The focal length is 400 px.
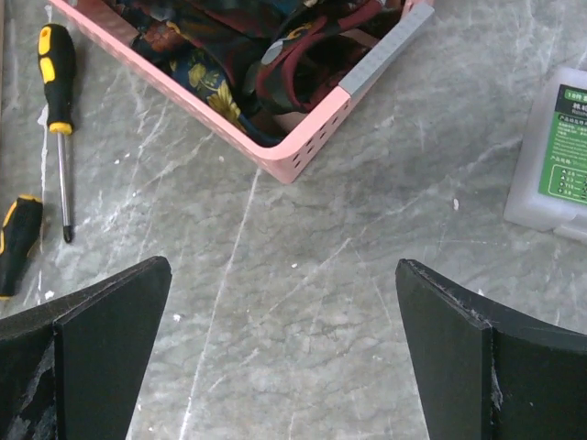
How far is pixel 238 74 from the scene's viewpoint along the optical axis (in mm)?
269

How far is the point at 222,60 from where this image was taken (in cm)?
26.7

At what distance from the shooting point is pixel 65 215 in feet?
1.09

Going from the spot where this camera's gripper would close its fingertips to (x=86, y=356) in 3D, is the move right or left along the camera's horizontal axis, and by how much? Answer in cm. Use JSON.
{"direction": "left", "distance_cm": 4.4}

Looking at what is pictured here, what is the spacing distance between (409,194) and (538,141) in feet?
0.30

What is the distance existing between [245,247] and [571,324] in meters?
0.24

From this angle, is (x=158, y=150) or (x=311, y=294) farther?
(x=158, y=150)

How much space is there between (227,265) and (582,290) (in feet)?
0.83

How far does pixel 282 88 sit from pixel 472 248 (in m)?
0.18

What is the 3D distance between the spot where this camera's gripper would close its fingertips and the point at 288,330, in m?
0.15

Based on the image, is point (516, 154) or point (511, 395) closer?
point (511, 395)

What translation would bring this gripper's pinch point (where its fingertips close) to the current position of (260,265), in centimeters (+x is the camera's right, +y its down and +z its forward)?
(-2.0, 1.7, 15.5)

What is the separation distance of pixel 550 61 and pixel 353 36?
16.8 centimetres

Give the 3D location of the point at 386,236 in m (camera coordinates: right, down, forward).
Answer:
(0.070, 0.013, 0.297)

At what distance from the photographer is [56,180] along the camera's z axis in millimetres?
347

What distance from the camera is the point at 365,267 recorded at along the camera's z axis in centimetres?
29.4

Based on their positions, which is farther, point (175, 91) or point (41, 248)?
point (41, 248)

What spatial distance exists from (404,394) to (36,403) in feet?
0.81

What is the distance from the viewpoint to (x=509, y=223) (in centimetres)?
28.7

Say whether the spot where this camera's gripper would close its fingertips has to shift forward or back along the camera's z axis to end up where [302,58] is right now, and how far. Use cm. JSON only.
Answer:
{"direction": "forward", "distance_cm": 9.7}

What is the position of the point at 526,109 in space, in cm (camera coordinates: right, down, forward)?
(18.2, -8.6, 30.5)

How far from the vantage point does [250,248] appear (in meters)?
0.31

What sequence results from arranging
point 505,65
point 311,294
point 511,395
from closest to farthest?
point 511,395 → point 311,294 → point 505,65

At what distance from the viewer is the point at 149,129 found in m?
0.35

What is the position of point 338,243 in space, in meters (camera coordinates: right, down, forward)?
(0.034, 0.018, 0.301)

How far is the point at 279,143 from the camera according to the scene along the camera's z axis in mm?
260

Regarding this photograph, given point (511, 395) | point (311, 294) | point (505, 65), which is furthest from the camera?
point (505, 65)
